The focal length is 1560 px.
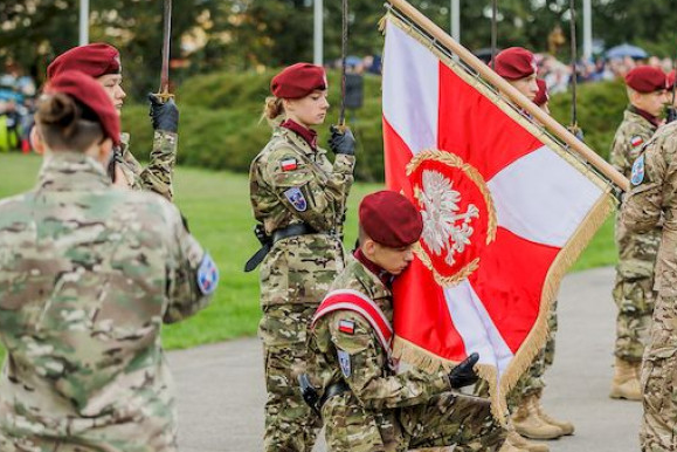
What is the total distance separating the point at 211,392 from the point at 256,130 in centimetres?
2593

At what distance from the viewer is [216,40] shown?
63029 mm

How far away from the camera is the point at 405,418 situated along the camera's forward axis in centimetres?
643

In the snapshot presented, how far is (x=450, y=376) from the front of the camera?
248 inches

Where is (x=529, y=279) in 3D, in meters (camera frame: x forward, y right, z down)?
(6.85, 0.84, 0.23)

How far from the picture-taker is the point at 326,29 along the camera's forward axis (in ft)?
202

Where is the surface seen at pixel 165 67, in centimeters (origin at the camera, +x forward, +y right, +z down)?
(634, -69, -64)

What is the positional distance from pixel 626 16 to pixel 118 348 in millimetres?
68363

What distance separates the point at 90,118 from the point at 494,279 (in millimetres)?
2848

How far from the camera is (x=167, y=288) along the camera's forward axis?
175 inches

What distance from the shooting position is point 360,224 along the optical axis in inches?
252

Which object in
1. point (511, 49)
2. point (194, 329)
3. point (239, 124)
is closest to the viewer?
point (511, 49)

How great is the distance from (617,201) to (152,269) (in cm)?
359

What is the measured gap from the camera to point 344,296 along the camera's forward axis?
6.25 m

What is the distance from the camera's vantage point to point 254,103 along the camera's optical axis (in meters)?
42.0

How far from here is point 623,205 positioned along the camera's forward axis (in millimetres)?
6309

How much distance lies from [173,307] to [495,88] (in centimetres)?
317

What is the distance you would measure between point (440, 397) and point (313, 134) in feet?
5.27

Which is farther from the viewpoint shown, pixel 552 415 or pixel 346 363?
pixel 552 415

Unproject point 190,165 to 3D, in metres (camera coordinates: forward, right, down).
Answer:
(39.75, -3.74, -1.52)

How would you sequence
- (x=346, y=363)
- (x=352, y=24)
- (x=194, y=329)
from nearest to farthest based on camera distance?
(x=346, y=363) < (x=194, y=329) < (x=352, y=24)

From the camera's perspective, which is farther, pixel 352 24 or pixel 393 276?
pixel 352 24

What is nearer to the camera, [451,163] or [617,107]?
[451,163]
